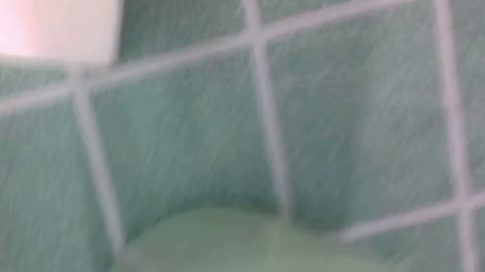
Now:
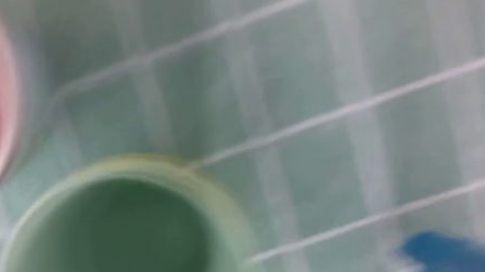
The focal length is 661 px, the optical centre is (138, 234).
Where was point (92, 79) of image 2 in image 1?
out of view
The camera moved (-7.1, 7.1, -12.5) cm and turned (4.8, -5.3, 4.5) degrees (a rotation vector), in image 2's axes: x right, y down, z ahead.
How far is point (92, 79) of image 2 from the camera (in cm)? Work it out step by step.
Match in image 1: out of view, so can't triangulate
Depth ~ 29.1 cm
